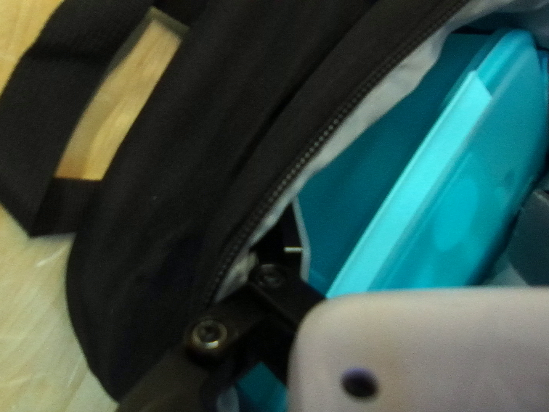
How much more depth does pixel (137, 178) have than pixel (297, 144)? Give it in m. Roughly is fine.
0.05 metres.
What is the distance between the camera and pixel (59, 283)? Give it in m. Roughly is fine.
0.18 metres.
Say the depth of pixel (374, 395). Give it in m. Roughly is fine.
0.07 metres.
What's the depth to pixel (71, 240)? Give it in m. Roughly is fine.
0.17 metres.
